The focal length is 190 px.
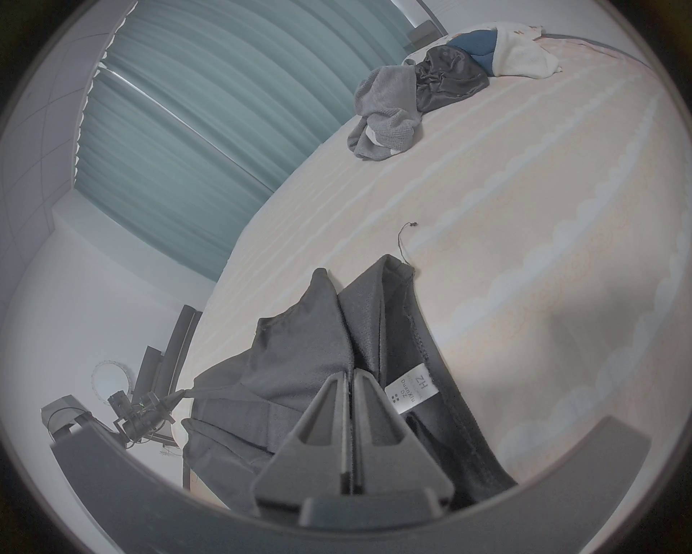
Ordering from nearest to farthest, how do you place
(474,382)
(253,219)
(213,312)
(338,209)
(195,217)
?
1. (474,382)
2. (338,209)
3. (213,312)
4. (253,219)
5. (195,217)

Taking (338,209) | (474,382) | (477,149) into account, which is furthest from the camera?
(338,209)

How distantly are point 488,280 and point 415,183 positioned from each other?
14.5 cm

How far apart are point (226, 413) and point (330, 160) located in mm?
685

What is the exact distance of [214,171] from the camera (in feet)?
4.185

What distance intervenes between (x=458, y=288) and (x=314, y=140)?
154.2cm

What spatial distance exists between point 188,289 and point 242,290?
7.457ft

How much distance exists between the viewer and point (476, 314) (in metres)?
0.098

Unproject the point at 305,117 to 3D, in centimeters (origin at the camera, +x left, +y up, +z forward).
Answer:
(29.1, 114.8, 107.8)

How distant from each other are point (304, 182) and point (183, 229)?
1955mm

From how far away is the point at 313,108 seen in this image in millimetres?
1033

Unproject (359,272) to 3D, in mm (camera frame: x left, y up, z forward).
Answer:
(-14, 5, 186)

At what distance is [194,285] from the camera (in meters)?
2.030

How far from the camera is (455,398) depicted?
0.266ft

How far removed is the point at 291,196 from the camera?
0.649 metres

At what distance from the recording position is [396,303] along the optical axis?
0.433 feet

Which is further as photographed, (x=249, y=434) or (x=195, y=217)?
(x=195, y=217)

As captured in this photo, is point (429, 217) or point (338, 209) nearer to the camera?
point (429, 217)

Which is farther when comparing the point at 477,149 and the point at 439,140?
the point at 439,140

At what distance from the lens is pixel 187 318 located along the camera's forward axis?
1782 mm

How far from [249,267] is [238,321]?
217mm

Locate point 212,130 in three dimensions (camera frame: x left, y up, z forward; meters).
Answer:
(1.040, 1.143, 1.018)

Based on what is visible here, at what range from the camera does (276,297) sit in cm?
28.7
